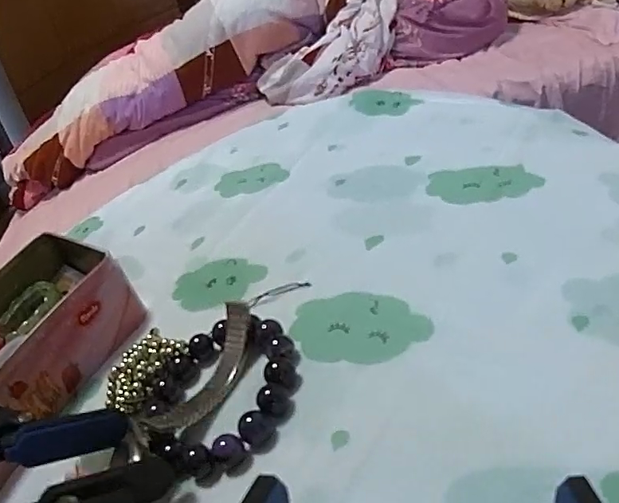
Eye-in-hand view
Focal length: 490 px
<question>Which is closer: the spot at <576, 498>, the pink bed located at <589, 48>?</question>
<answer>the spot at <576, 498></answer>
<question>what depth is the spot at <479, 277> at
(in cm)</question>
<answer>approx. 21.3 cm</answer>
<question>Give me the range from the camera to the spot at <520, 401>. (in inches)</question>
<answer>approx. 6.0 in</answer>
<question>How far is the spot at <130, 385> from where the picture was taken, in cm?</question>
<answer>approx. 22.4 cm</answer>
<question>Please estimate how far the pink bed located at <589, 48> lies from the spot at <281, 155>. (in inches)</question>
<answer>approx. 37.9 in</answer>
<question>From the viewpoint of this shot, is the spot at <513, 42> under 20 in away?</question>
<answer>no</answer>
